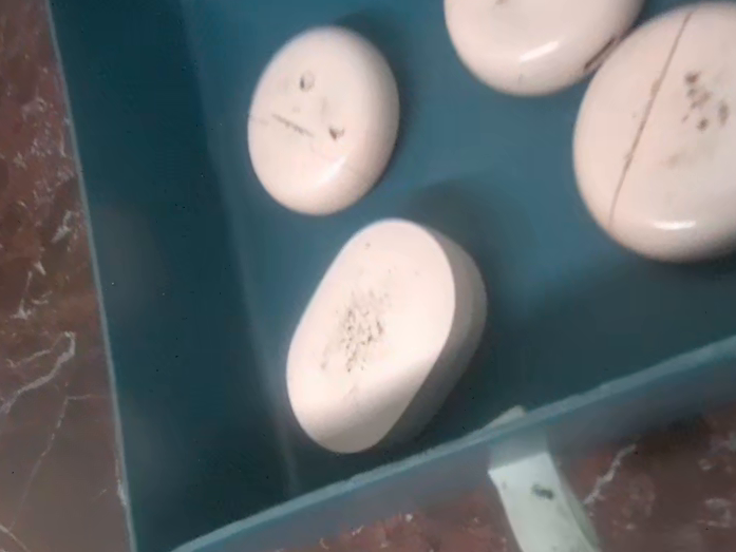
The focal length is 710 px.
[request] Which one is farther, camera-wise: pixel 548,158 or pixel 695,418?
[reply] pixel 548,158
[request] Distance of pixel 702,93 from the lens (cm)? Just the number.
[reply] 14.9
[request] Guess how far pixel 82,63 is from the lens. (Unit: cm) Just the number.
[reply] 22.1
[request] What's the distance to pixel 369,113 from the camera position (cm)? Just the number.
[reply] 20.1
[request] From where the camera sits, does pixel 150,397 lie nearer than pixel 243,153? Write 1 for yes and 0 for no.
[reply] 1
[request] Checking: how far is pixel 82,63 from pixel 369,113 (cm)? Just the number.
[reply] 8.9
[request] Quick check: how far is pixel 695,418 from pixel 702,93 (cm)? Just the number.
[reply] 6.5
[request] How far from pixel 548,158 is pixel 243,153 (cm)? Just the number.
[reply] 10.9
